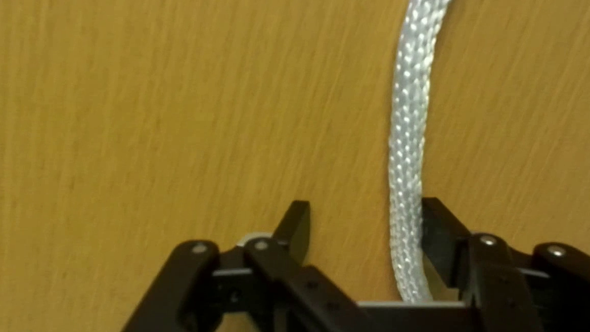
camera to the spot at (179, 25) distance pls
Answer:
Depth: 13.1 centimetres.
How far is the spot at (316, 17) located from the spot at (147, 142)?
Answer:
They're about 7.8 centimetres apart.
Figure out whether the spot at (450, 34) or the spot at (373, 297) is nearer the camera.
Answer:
The spot at (450, 34).
